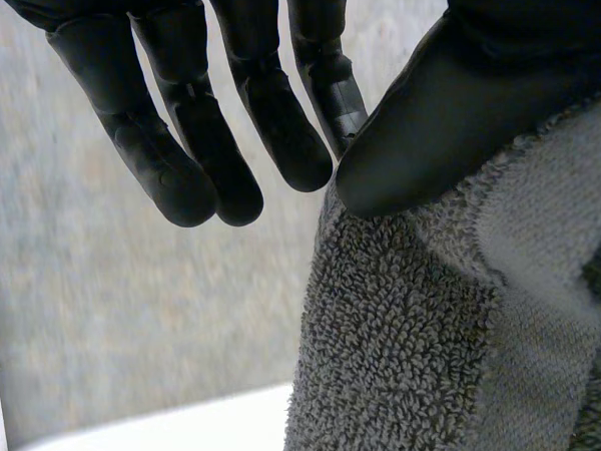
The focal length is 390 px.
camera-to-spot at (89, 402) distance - 62 cm
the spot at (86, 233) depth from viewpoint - 63 cm
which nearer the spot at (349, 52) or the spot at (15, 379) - the spot at (15, 379)
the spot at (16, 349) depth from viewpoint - 60 cm
